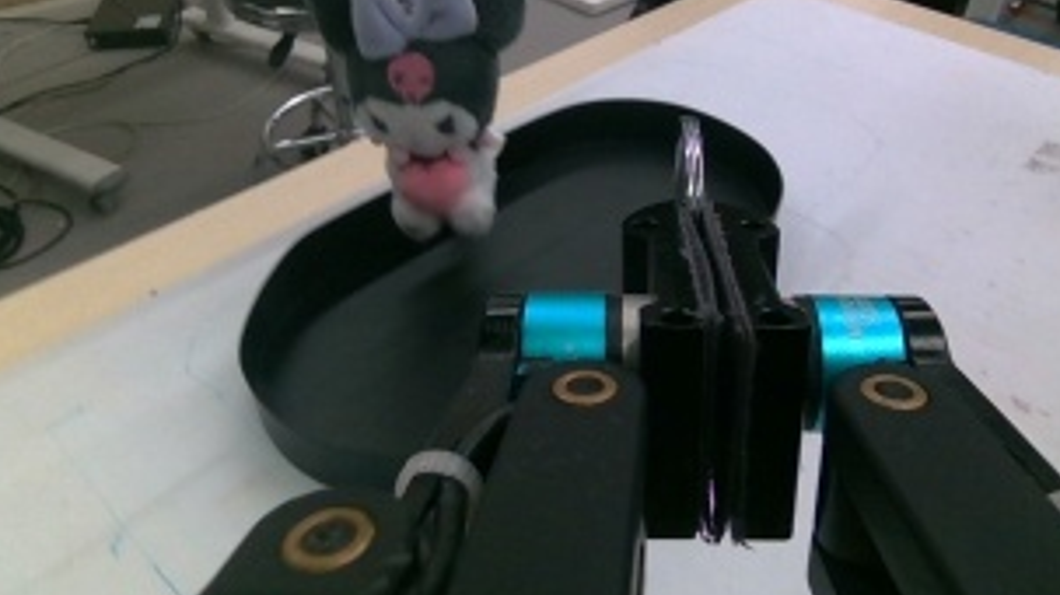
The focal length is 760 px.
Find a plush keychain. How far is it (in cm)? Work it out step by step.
Location: (414, 40)
Edges: (348, 85), (523, 14)
Apparent size = sqrt((523 - 348)^2 + (85 - 14)^2) = 189 px
Physical size ≈ 7.6 cm
Distance = focal length * physical size / apparent size = 760 * 7.6 / 189 = 30.6 cm
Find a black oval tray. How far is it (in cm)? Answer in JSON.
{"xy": [369, 306], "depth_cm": 35.7}
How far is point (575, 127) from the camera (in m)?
0.465
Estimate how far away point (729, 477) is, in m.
0.086
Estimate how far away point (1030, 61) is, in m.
0.673
